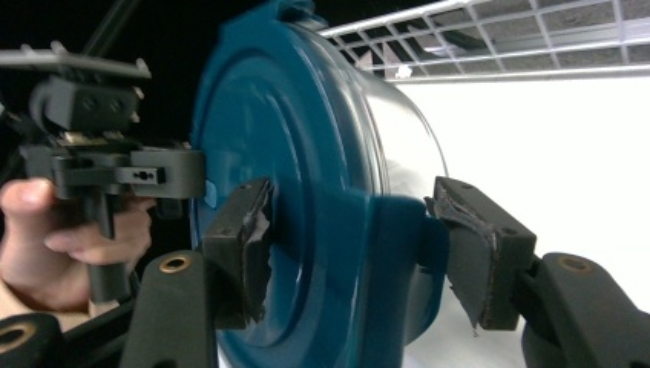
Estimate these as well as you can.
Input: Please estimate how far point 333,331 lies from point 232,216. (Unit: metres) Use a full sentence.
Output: Taking depth into account, point 333,331 and point 232,216 are 0.038 m apart.
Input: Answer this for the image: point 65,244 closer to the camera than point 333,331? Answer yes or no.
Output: No.
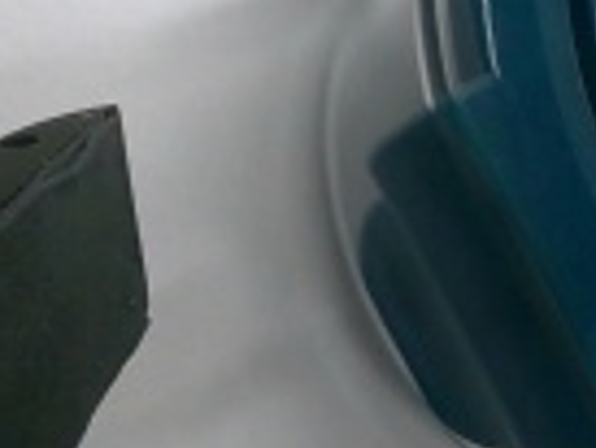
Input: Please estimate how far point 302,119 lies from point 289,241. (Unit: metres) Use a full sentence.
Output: Taking depth into account, point 302,119 and point 289,241 are 0.025 m apart.
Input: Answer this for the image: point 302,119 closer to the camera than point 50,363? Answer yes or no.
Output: No.
